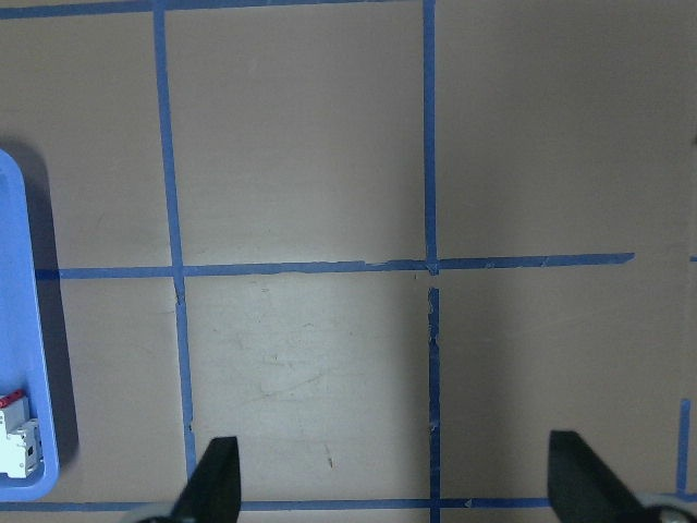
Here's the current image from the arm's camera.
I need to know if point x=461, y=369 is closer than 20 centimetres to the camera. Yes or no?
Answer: No.
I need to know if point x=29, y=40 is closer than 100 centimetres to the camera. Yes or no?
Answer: Yes.
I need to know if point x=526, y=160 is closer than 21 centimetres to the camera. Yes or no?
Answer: No.
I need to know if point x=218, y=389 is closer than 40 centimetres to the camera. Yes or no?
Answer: No.
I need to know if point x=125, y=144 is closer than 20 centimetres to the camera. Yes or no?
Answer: No.
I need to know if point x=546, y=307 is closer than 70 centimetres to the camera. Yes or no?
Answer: Yes.
